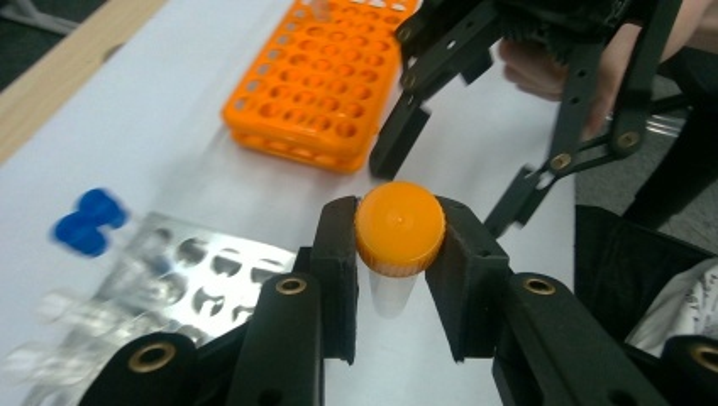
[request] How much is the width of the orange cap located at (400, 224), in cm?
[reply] 2.2
